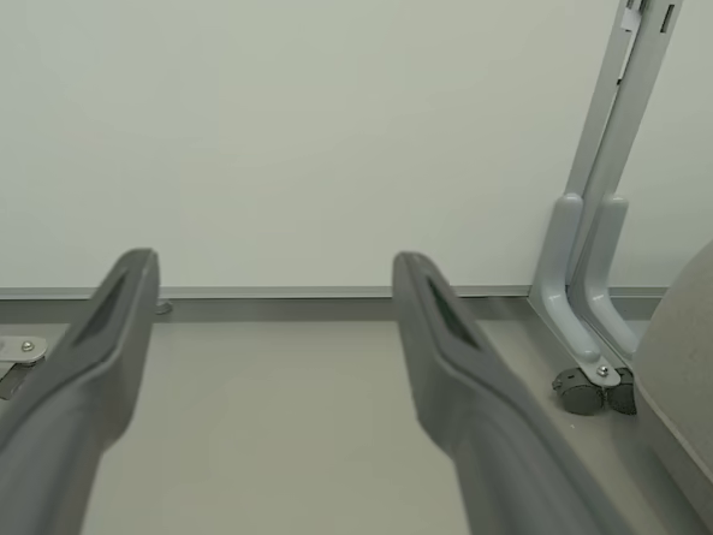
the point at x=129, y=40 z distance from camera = 64.4 cm
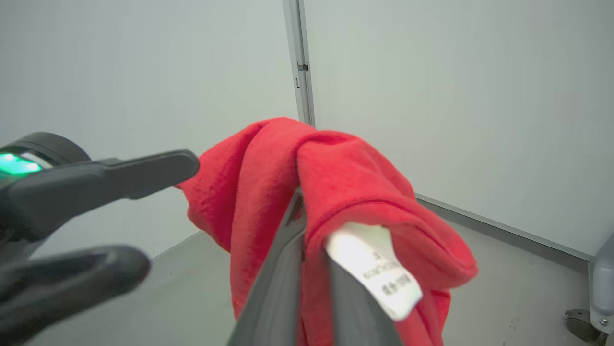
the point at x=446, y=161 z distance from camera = 69.7 cm
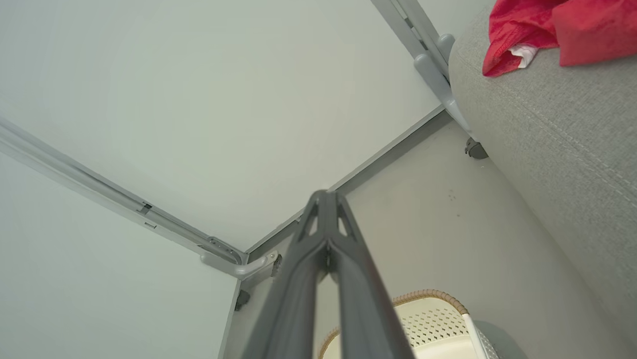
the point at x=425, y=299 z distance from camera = 43.1 cm
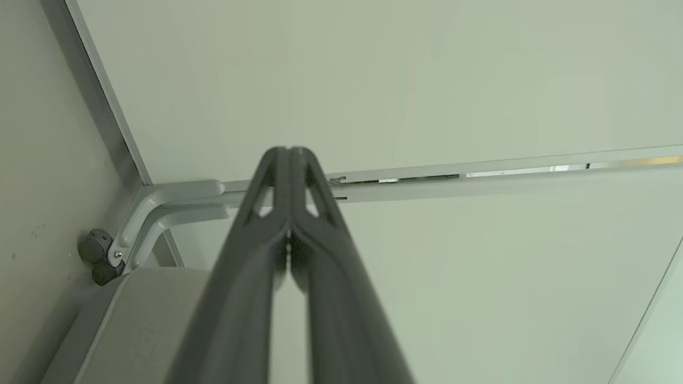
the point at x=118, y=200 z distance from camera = 89.5 cm
